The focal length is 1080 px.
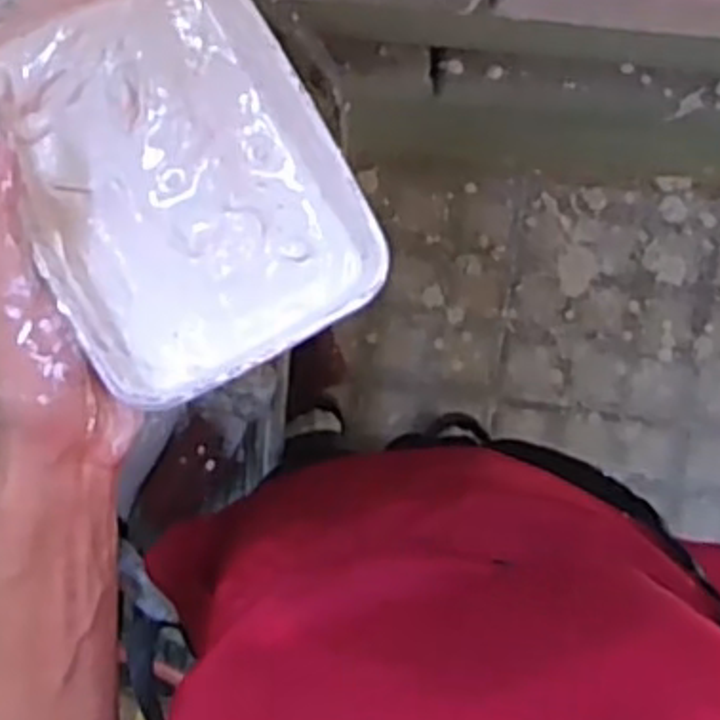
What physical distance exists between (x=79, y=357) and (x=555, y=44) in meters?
0.791

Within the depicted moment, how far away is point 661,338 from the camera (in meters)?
1.612

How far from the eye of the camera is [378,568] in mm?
493

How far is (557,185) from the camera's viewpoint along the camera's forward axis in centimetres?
159.2

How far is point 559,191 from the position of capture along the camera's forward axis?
5.232 feet

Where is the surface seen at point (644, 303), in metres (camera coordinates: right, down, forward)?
(0.425, -0.084, 1.615)

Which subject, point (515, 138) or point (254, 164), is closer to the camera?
point (254, 164)

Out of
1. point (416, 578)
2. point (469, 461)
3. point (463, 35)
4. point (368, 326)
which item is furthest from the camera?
point (368, 326)

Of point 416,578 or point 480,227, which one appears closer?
point 416,578

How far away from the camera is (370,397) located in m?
1.540

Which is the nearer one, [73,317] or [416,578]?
[73,317]

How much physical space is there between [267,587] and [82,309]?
17.0cm

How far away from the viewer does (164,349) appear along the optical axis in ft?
1.364

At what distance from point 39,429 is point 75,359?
0.092 ft

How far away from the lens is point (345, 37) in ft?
3.406

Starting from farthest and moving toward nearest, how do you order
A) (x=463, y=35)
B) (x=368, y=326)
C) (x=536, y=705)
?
(x=368, y=326)
(x=463, y=35)
(x=536, y=705)

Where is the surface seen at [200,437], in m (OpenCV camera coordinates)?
(-0.141, 0.068, 0.951)

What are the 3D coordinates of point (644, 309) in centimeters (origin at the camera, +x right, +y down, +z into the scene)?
(42.5, -7.5, 161.4)

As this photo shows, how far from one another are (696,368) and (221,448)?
2.971 ft

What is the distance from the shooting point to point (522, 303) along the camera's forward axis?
1.588 metres

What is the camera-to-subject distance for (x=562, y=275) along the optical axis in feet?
5.249

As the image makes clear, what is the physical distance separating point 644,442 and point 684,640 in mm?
1268

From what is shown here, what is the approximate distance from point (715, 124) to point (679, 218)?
0.144 metres
